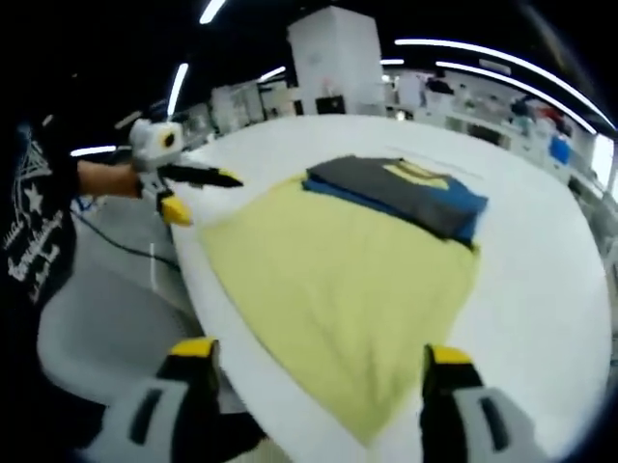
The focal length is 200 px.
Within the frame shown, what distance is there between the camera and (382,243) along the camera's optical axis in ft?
0.764

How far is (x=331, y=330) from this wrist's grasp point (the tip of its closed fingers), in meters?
0.040

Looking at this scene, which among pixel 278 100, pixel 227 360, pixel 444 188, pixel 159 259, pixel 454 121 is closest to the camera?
pixel 227 360

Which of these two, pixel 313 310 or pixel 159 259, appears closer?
pixel 313 310

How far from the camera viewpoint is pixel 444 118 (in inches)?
61.02

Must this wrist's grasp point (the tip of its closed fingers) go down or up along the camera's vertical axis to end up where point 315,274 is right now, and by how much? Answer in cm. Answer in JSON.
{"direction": "up", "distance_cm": 2.9}

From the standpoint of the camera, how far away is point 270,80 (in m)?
4.214

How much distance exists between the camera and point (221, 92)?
392.6 cm

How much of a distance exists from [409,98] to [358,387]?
2.701 meters

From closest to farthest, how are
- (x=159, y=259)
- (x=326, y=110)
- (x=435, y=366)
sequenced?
1. (x=435, y=366)
2. (x=159, y=259)
3. (x=326, y=110)

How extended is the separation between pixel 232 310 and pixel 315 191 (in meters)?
0.245

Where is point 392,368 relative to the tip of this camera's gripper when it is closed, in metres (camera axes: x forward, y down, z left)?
(0.003, 0.038, -0.047)

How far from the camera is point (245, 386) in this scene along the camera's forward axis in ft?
0.438

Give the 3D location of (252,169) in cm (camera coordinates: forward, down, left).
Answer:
(51.3, -22.5, 18.1)

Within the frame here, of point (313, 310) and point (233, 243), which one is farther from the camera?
point (233, 243)

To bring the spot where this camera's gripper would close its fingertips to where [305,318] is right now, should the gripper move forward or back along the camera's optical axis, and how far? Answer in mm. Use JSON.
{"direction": "forward", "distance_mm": 50}

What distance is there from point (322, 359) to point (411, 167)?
405 millimetres

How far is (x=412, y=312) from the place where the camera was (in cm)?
16.3

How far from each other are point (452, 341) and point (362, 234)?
163 mm

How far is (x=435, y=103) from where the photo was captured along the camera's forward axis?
1583 mm

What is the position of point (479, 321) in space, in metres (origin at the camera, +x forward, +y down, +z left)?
(0.138, 0.069, -0.154)

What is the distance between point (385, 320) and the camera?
0.163 metres

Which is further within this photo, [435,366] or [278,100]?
[278,100]

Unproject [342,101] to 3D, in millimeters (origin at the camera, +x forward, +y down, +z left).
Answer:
(2215, -2028, -339)

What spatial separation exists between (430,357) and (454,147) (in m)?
0.734

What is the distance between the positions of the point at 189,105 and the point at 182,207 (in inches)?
241.54

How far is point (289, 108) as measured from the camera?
4.789m
